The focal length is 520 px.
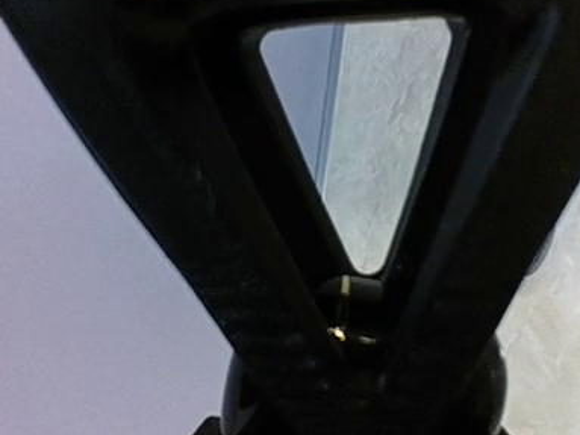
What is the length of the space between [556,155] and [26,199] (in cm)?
52.2

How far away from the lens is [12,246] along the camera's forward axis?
471 millimetres

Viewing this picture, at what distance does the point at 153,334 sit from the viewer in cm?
55.1

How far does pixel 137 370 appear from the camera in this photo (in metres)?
0.54

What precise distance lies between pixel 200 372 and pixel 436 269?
1.870 ft

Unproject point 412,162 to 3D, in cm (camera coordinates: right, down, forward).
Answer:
(11.7, -5.2, 48.2)

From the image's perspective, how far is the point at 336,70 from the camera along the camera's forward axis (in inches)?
23.96

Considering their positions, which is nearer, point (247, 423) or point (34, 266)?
point (247, 423)

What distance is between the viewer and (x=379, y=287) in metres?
0.08

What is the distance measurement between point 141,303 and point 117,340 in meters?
0.05

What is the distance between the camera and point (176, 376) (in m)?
0.57

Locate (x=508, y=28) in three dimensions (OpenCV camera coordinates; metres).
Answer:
(0.019, -0.017, 0.040)

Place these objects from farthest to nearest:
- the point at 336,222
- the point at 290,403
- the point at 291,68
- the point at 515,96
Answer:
the point at 291,68, the point at 336,222, the point at 290,403, the point at 515,96

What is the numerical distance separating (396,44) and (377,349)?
503 mm

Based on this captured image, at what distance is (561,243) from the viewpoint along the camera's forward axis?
0.34 metres

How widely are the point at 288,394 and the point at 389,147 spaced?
468 mm

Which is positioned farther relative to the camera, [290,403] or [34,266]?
[34,266]

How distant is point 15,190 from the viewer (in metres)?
0.47

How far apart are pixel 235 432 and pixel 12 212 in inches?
18.72

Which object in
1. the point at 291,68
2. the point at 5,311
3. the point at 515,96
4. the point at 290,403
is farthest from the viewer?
the point at 291,68

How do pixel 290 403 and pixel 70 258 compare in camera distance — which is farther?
pixel 70 258

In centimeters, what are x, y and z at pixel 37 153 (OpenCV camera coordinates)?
(-25.7, -5.9, 47.8)

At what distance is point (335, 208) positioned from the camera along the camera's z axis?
58.2 cm
